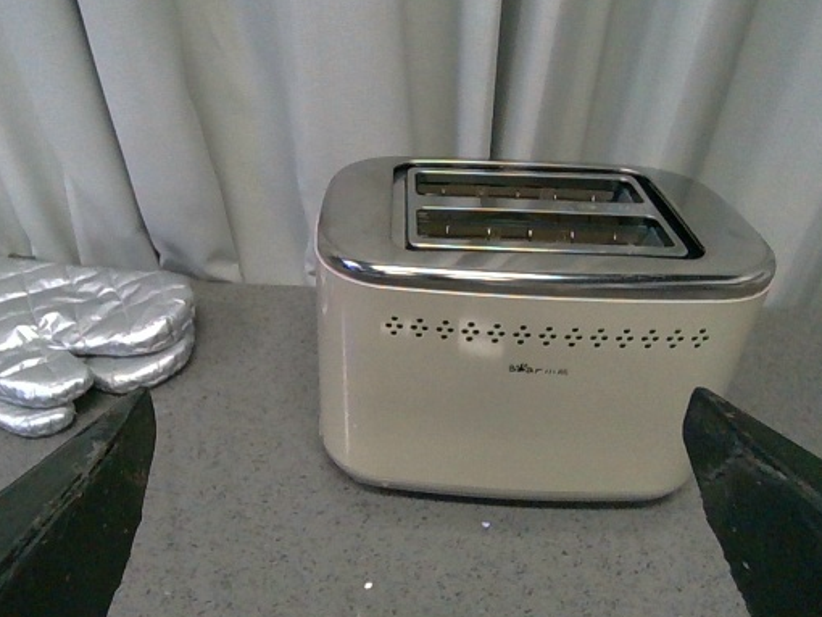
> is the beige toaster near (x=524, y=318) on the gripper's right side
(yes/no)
Yes
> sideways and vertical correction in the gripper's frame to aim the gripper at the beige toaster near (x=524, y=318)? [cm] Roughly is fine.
8cm right, 12cm down
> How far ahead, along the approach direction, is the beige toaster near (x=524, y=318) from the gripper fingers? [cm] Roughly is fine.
20cm
